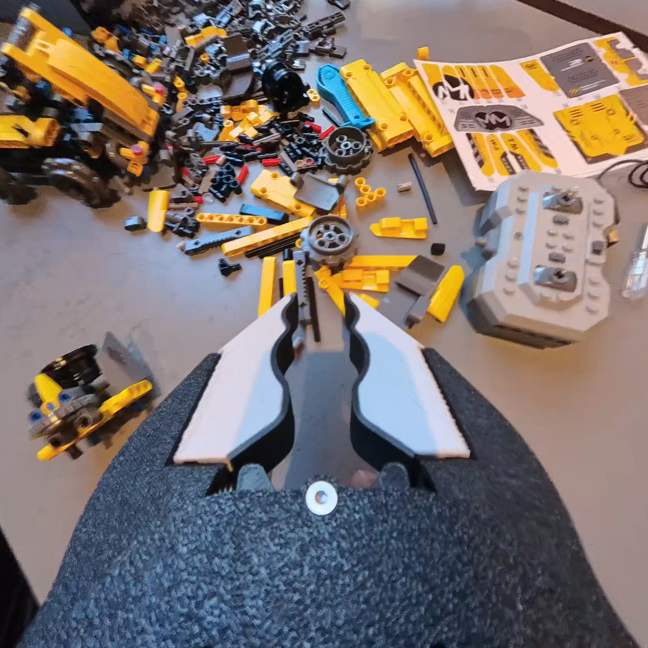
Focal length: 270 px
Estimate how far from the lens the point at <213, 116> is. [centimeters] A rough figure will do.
25
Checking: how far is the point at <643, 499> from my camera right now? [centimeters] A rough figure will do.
14
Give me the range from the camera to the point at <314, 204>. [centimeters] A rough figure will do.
20
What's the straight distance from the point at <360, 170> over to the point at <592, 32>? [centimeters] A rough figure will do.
24
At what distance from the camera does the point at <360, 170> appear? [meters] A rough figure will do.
0.22
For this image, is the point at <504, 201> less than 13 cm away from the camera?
No
